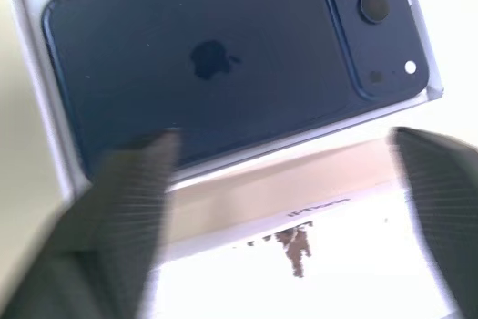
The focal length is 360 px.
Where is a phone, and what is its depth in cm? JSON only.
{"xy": [214, 59], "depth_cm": 15.0}
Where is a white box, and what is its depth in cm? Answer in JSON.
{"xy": [35, 51], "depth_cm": 13.6}
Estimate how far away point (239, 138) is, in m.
0.150
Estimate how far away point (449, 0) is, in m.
0.214
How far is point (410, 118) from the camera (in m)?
0.198
